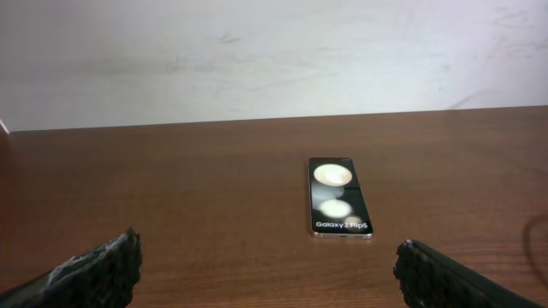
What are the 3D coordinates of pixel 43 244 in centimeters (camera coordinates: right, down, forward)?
(-27.5, 10.7, 32.7)

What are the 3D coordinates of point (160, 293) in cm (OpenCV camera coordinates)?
(-11.0, 13.4, 26.6)

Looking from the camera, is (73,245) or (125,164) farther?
(125,164)

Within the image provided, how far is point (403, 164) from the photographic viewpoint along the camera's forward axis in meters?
0.446

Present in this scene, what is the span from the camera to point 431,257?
82mm

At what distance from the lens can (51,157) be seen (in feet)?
1.656

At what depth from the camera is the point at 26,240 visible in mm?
332

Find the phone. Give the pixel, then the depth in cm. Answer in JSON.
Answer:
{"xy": [341, 197], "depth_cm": 37.3}

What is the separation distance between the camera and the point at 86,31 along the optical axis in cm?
51.9

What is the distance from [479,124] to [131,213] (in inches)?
25.86

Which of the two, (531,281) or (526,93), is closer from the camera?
(531,281)

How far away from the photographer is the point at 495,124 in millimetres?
561

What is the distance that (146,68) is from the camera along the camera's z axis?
0.558m

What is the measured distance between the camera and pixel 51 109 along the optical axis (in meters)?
0.591

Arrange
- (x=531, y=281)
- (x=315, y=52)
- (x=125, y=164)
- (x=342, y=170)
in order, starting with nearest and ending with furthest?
(x=531, y=281) < (x=342, y=170) < (x=125, y=164) < (x=315, y=52)

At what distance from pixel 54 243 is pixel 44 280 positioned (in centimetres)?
34.7

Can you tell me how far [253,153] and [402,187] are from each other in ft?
0.804

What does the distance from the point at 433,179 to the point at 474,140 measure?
177 mm
